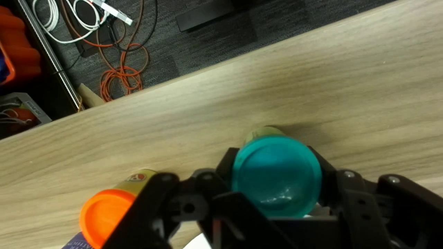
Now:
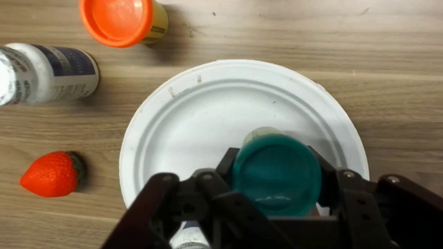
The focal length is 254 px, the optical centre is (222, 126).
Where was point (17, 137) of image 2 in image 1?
out of view
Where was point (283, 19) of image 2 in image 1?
hidden
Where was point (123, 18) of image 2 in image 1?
hidden
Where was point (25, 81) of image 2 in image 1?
out of view
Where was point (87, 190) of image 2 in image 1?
out of view
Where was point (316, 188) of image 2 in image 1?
on the gripper
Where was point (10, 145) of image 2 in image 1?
out of view
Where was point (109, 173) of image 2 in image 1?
out of view
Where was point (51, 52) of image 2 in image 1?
out of view
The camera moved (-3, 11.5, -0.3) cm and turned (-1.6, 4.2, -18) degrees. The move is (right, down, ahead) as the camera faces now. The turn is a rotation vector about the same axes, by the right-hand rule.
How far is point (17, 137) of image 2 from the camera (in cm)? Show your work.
Same point in image 1: out of view, so can't triangulate
Estimated depth ≈ 27.3 cm
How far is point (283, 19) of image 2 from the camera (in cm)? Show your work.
Same point in image 1: hidden, so can't triangulate
Estimated depth ≈ 20.6 cm
